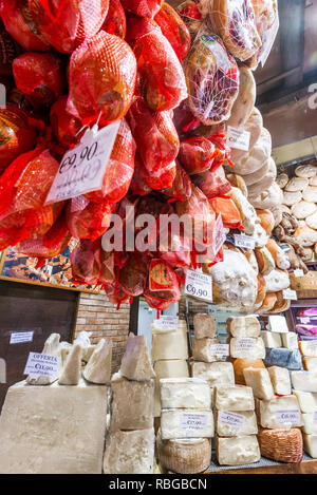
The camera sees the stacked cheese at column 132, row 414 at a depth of 87 centimeters.
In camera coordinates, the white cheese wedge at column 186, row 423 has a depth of 108 centimeters.
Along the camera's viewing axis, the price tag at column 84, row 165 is 44 centimeters out.
